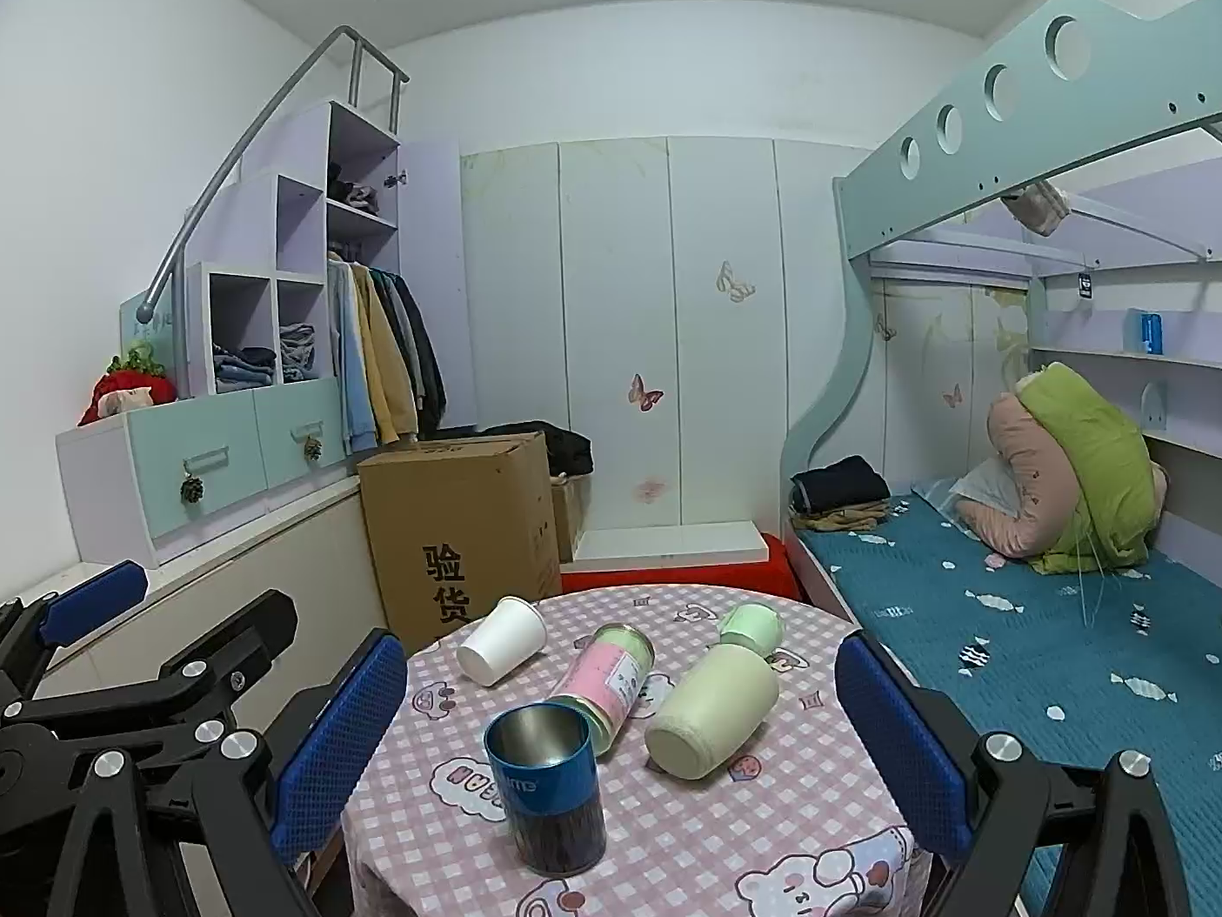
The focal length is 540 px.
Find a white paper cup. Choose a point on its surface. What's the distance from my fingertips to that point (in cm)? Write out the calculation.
Where the fingertips would meet: pixel (620, 632), depth ≈ 12.9 cm
White paper cup: pixel (502, 640), depth ≈ 53.3 cm
Forward = object depth − fingertip depth = 53.3 − 12.9 = 40.4 cm
Right of the fingertips ≈ -11.9 cm
Down from the fingertips ≈ 12.5 cm
Straight-line distance = √(forward² + right² + down²) = √(40.4² + (-11.9)² + 12.5²) = 43.9 cm
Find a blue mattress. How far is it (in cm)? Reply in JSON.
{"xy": [1052, 632], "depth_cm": 86.3}
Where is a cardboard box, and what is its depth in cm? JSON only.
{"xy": [465, 527], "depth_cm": 125.9}
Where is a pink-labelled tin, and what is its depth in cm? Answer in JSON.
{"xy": [609, 684], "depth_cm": 42.5}
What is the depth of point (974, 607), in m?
1.046
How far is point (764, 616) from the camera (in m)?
0.521
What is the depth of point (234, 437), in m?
0.936
